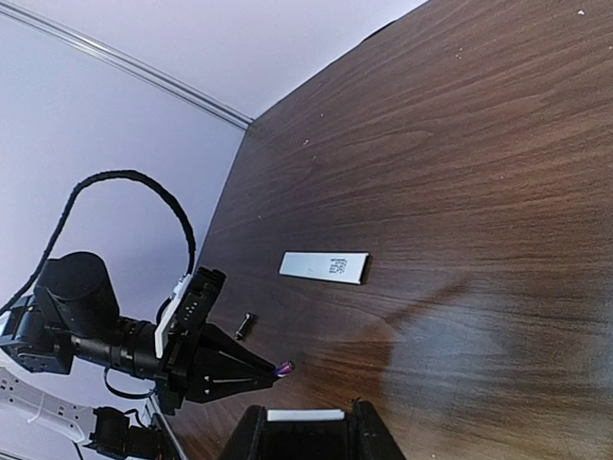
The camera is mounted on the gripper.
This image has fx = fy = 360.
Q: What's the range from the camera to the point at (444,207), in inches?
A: 10.7
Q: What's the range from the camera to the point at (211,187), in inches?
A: 35.0
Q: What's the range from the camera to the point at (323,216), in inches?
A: 16.5
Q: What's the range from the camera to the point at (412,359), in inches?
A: 9.5
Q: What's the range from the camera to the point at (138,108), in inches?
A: 31.3
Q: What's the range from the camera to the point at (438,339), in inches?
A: 9.1
